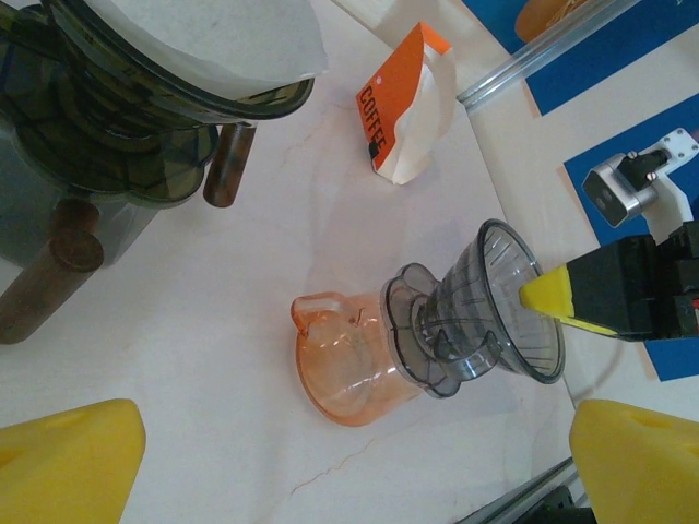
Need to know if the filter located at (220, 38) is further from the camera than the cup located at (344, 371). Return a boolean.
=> false
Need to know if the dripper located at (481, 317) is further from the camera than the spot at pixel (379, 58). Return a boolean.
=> false
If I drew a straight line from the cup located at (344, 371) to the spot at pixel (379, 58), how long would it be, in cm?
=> It comes to 57.1 centimetres.
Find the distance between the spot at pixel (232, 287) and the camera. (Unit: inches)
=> It's roughly 12.4 inches from the lens.
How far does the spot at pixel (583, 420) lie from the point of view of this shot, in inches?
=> It's roughly 3.5 inches from the lens.
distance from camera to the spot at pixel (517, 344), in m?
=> It's about 0.277 metres away.
